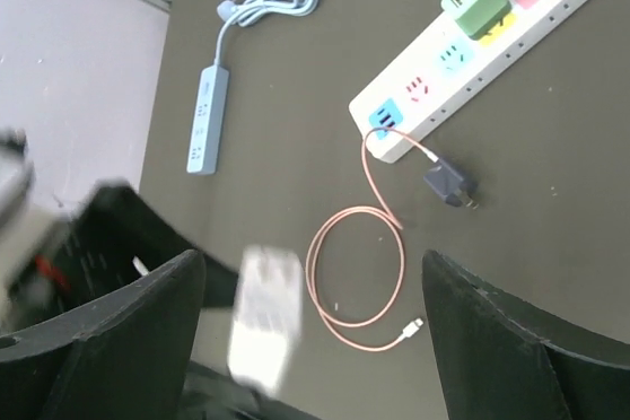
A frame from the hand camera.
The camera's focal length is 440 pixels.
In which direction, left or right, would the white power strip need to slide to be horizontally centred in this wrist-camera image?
Left
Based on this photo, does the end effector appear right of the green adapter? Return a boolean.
False
